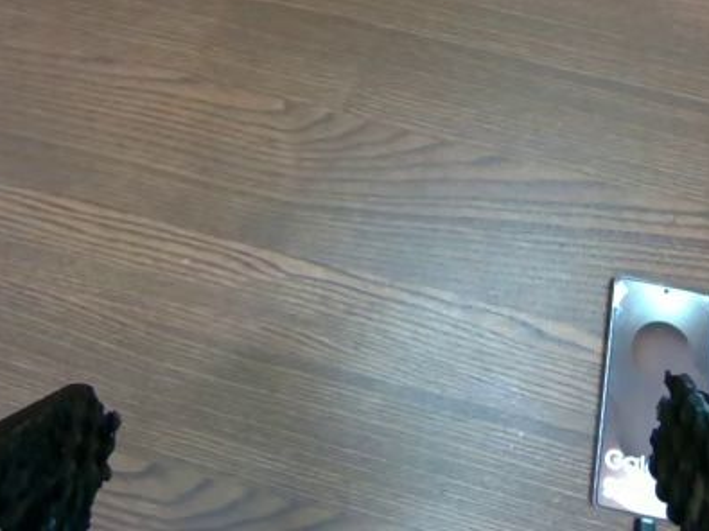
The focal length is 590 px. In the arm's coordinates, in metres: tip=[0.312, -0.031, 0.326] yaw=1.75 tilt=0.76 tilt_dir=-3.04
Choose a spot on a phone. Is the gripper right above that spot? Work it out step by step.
Phone: at (663, 316)
Spot straight below the gripper: (348, 394)
Offset right in the image: about 0.231 m
Offset up in the image: about 0.058 m
Image right, in the arm's axes = (cos(yaw), sin(yaw)) = (cos(1.75), sin(1.75)) = (-0.178, 0.984)
Image up, in the arm's axes = (-sin(yaw), cos(yaw)) = (-0.984, -0.178)
Move = offset right * image right + offset up * image up = 0.231 * (-0.178, 0.984) + 0.058 * (-0.984, -0.178) = (-0.098, 0.217) m
Goal = tip + move = (0.312, -0.031) + (-0.098, 0.217) = (0.214, 0.186) m
Distance to move = sqrt((-0.098)^2 + 0.217^2) = 0.238 m
Lined up (within 0.02 m)? 0.238 >= 0.02, so no
